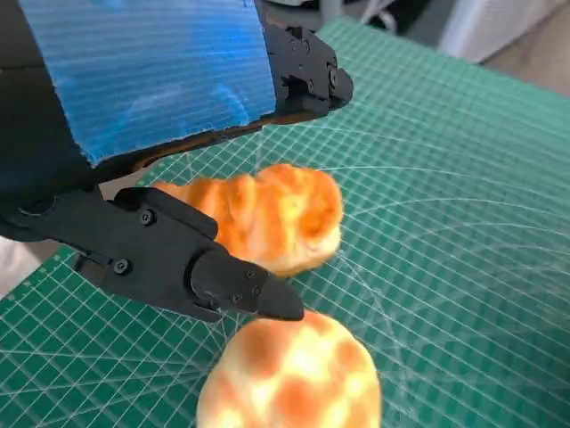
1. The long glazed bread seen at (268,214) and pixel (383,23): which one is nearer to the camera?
long glazed bread seen at (268,214)
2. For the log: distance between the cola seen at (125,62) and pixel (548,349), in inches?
not in the image
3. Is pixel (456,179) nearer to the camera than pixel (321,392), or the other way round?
pixel (321,392)
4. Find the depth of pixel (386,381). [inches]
7.0
